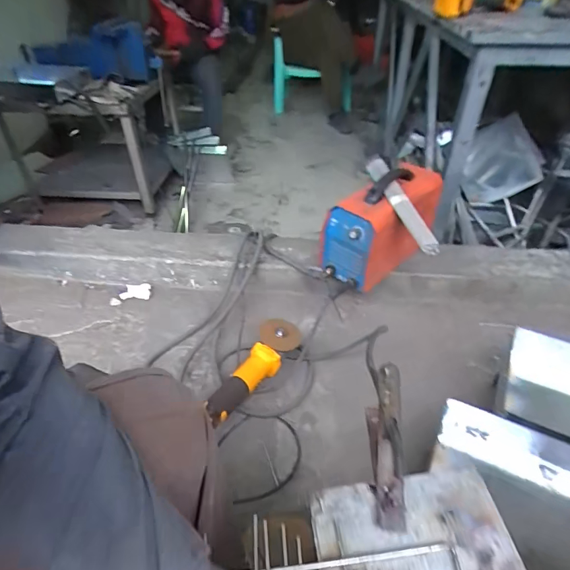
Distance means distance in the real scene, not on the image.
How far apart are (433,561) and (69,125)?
100.47 inches

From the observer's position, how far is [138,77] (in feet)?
5.397

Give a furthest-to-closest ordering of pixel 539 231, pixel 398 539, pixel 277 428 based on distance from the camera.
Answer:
pixel 539 231 → pixel 277 428 → pixel 398 539

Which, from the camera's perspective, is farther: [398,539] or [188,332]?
[188,332]

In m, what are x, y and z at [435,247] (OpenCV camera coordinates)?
(0.310, -0.077, 0.805)

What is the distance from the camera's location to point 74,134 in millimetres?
2265

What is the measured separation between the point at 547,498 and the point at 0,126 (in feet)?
7.330

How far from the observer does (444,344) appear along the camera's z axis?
96.2 cm

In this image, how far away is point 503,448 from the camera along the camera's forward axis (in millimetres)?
687

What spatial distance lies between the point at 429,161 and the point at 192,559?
1506 millimetres

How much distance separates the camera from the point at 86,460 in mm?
264

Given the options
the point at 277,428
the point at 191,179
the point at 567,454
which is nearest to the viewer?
the point at 567,454

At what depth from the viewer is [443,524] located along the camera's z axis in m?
0.331

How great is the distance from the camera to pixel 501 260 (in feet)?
3.473

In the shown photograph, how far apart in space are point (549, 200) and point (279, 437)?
1.480 meters

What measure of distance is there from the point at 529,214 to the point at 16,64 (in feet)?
7.324

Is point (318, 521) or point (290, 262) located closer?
point (318, 521)

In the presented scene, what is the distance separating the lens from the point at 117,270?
44.10 inches

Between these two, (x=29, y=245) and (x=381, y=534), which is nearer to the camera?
(x=381, y=534)

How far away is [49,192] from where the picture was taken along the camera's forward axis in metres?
1.904

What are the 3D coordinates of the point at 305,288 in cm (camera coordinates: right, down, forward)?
(5.5, 1.0, 106.2)

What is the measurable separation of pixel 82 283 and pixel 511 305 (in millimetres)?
1196

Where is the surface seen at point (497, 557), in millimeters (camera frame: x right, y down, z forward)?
(170, 219, 312)
